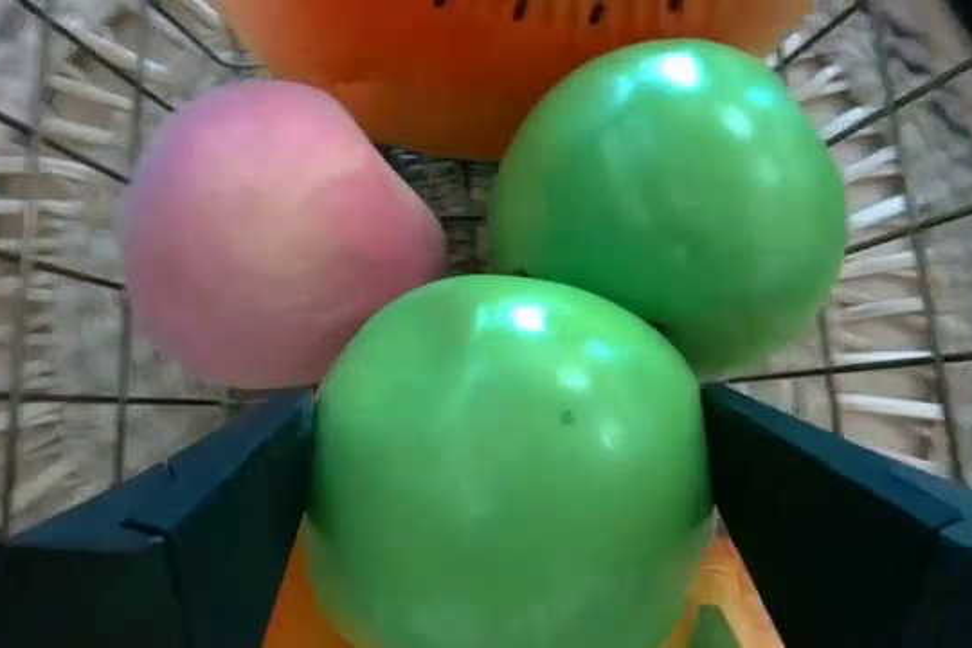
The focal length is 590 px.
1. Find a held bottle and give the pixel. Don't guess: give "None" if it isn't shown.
None
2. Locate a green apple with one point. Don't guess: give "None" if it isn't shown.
<506, 459>
